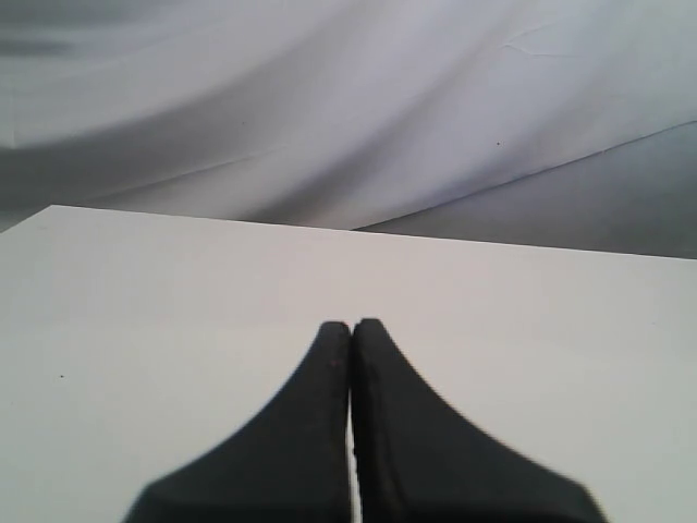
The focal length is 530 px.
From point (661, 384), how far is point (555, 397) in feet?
0.32

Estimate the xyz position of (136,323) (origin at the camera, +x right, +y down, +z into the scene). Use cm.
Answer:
(-19.6, 8.0, 50.3)

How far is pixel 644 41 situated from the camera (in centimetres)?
78.7

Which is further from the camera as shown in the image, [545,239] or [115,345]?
[545,239]

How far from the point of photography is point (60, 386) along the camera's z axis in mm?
420

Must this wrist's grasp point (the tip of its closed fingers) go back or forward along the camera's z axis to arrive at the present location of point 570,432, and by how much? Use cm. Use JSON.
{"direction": "forward", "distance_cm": 27.3}

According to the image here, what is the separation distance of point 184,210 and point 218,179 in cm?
9.7

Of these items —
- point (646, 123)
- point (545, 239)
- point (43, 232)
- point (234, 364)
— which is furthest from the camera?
point (545, 239)

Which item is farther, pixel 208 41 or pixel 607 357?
pixel 208 41

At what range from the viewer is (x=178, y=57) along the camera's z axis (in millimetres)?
881

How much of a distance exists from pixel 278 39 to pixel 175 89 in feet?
0.64

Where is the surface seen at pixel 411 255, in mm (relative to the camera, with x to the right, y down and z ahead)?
(79, 22, 654)

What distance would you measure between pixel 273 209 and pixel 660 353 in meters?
0.65

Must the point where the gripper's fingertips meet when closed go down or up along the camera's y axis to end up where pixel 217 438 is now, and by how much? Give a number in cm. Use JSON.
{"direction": "down", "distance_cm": 10.9}

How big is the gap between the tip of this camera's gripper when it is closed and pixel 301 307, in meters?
0.42

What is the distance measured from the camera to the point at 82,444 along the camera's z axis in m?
0.37

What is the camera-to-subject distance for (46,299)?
1.753 ft

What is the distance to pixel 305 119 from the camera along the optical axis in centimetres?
88.7

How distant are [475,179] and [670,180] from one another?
0.30m

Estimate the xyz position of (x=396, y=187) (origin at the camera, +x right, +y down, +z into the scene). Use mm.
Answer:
(87, -85, 922)

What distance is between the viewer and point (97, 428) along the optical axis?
38.1 cm

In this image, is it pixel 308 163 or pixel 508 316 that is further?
pixel 308 163

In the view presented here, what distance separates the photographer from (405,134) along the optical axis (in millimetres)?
878

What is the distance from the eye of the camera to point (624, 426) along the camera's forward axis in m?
0.40

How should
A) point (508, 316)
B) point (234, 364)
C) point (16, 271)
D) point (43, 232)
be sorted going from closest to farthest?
point (234, 364), point (508, 316), point (16, 271), point (43, 232)

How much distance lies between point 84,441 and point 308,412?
1.179 ft

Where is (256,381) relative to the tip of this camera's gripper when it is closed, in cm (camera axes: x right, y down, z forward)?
(-7.4, 8.4, 31.2)
